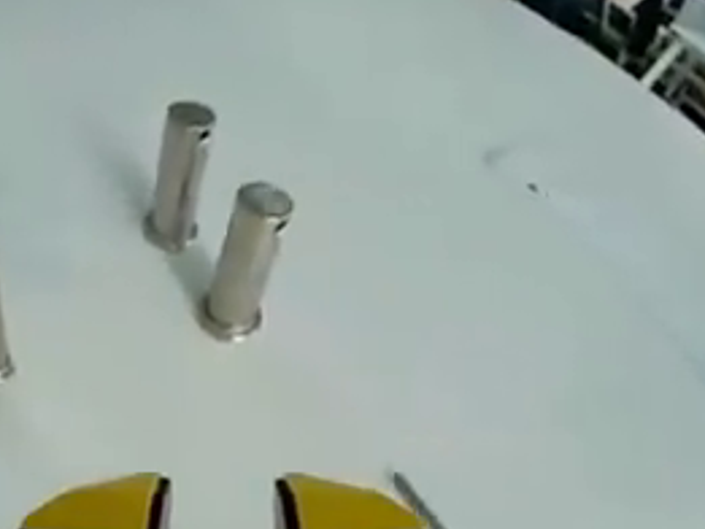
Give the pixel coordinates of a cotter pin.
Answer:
(438,524)

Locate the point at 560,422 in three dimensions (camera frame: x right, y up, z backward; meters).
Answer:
(0.103, -0.074, -0.255)

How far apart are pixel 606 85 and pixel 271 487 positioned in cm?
75.1

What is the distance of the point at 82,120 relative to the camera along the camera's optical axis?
0.952ft

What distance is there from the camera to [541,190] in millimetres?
410

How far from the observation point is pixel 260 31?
45.7cm

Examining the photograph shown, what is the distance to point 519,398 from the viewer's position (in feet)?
0.84

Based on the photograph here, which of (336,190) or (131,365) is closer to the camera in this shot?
(131,365)

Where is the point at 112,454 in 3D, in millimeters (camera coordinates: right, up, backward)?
(-76, -65, -170)

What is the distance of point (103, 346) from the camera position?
0.20 m

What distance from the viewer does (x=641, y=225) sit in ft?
1.45

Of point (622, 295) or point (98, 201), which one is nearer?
point (98, 201)

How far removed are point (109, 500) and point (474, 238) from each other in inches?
10.85

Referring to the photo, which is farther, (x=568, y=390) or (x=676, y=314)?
(x=676, y=314)

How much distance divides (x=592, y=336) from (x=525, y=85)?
0.36 m

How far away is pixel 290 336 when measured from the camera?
0.24 m

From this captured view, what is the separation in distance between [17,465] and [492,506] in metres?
0.17

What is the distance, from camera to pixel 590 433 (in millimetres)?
257
